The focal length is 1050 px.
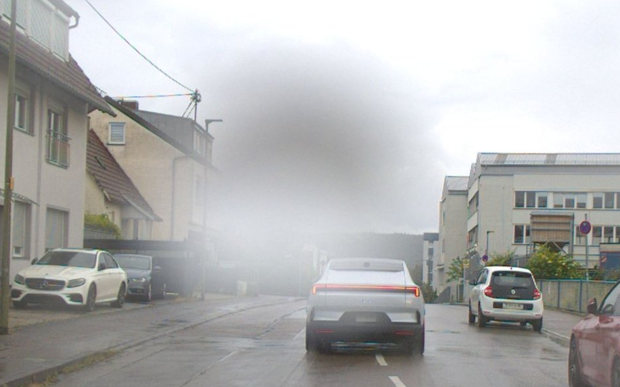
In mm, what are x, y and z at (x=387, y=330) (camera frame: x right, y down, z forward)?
(1203, 2032, 16247)

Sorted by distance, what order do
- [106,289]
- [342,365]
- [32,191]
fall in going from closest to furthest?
[342,365]
[106,289]
[32,191]

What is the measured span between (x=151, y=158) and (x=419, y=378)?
43.2 meters

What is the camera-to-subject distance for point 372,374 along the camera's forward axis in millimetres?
14026

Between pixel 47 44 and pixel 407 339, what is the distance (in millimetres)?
19319

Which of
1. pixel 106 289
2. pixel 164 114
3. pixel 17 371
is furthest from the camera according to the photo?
pixel 164 114

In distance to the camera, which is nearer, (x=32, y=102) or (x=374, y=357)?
(x=374, y=357)

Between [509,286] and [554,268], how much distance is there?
18.5m

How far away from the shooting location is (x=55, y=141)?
1268 inches

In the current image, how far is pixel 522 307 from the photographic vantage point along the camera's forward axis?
2677cm

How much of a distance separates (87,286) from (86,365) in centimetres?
1038

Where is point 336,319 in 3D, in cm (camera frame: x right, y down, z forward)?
(42, 187, 1634)

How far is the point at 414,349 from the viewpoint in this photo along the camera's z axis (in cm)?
1669

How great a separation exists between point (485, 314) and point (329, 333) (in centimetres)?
1123

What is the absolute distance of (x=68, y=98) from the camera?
3384 centimetres

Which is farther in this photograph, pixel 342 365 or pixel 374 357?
pixel 374 357

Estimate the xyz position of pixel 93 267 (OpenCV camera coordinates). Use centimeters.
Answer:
(-531, 176, 2619)

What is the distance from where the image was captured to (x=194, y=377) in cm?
1351

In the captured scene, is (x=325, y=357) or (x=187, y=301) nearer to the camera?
(x=325, y=357)

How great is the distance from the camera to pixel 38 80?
3090cm

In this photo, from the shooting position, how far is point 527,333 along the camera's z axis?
26.7 metres

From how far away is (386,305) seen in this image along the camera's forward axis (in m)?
16.3

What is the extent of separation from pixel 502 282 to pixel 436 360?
11.7m
